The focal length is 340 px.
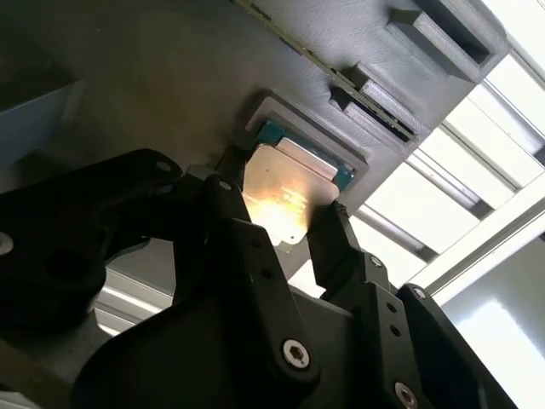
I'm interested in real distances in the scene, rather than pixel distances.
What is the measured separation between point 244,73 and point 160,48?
3.6 centimetres

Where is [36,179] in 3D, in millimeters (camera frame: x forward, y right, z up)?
(168, -119, 12)

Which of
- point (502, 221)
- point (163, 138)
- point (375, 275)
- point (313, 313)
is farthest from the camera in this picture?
point (502, 221)

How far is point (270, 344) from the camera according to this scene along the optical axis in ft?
0.20

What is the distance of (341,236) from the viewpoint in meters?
0.13

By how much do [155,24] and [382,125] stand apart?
99mm

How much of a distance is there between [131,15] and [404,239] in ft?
0.59

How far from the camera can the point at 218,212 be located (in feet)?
0.32

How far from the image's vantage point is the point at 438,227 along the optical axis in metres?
0.20

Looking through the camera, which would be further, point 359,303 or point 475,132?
point 475,132

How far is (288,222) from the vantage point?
0.497 feet

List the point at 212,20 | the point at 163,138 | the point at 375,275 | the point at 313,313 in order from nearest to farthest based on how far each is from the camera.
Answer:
the point at 313,313 → the point at 375,275 → the point at 212,20 → the point at 163,138

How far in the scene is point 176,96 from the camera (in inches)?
5.80

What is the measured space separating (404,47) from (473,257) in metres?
0.14

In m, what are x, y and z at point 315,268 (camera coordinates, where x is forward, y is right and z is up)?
(0.138, 0.018, -0.027)

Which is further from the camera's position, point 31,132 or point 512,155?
point 512,155

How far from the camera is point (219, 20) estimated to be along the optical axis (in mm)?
132

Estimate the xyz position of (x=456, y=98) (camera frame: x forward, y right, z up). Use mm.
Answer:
(149, 82, 47)

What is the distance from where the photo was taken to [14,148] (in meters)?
0.12

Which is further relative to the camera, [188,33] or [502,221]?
[502,221]

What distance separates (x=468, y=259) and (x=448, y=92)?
11.2cm

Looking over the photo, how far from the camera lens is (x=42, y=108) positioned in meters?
0.13

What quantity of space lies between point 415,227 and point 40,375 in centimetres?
18.5
